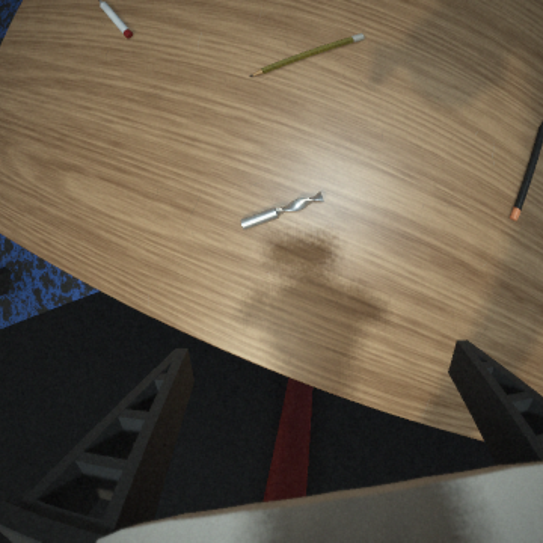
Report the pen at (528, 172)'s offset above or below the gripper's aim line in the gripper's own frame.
up 44 millimetres

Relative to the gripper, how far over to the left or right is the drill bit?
left 20 millimetres

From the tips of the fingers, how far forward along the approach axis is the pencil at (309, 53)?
roughly 321 millimetres

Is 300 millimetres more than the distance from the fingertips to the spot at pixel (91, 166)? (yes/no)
no

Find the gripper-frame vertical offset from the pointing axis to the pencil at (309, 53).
up 158 millimetres

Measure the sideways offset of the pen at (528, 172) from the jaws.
right 271 millimetres

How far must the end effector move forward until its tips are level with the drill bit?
roughly 279 millimetres

